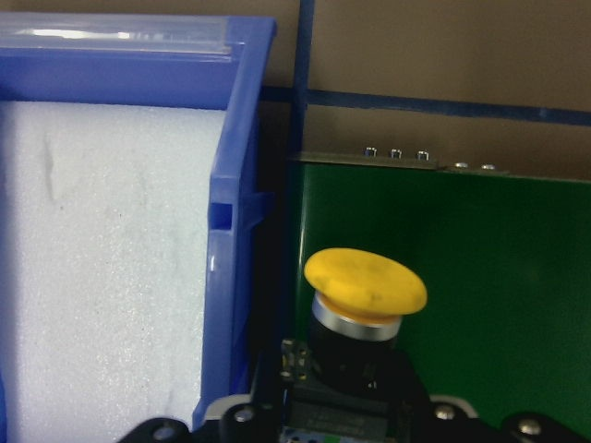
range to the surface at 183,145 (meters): 0.274
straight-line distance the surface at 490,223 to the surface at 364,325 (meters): 0.134
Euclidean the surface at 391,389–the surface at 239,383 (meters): 0.088
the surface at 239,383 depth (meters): 0.198
